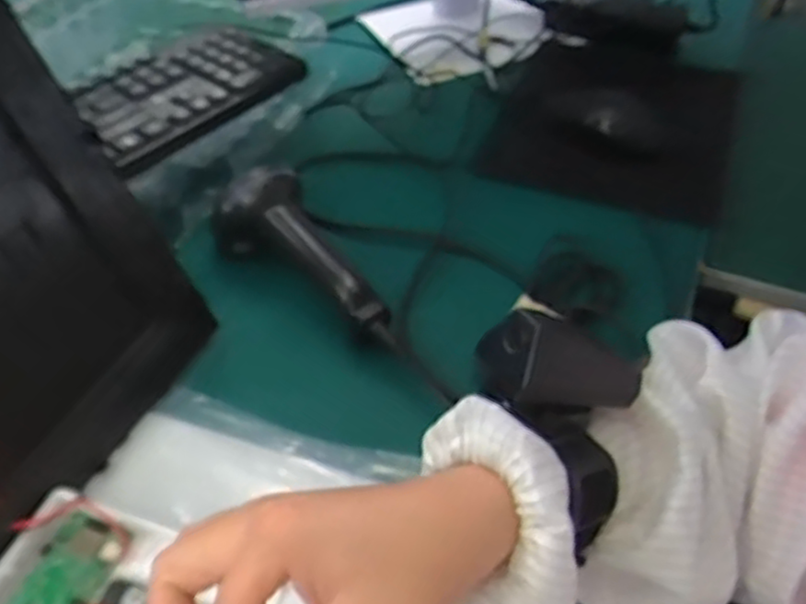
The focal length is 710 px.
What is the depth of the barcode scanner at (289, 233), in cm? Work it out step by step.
Edge pixels: (211, 219), (391, 317)
Physical size ~ 14.0 cm
Size in the image = sqrt((391 - 211)**2 + (317 - 219)**2) = 205 px
Distance from the camera = focal length * physical size / size in the image = 710 * 14.0 / 205 = 48.5 cm
